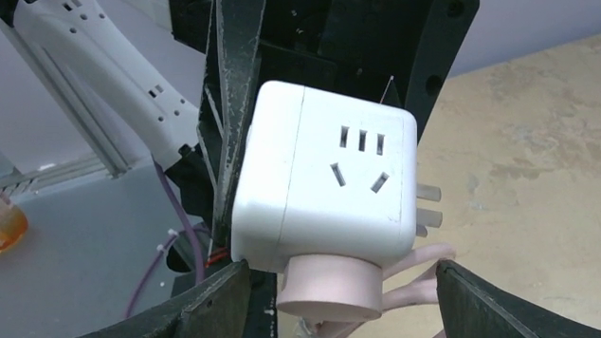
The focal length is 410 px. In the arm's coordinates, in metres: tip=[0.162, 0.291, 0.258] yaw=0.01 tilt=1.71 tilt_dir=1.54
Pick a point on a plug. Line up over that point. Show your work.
Plug: at (325, 195)
Where the gripper would land: (343, 256)
Error right in the image ≈ 0.003 m
Error up in the image ≈ -0.004 m
Image right, in the arm's axes = (cos(yaw), sin(yaw)) = (cos(0.01), sin(0.01)) = (1.000, 0.010)
Image up, in the arm's axes = (-sin(yaw), cos(yaw)) = (-0.010, 1.000)
Move = error right * image right + error up * image up = 0.003 * (1.000, 0.010) + (-0.004) * (-0.010, 1.000) = (0.003, -0.004) m
Target = tip + move = (0.162, 0.291) + (0.003, -0.004) = (0.165, 0.287) m
Length of the move = sqrt(0.003^2 + (-0.004)^2) = 0.005 m
Lined up to begin with (within 0.02 m)? 0.005 < 0.02, so yes
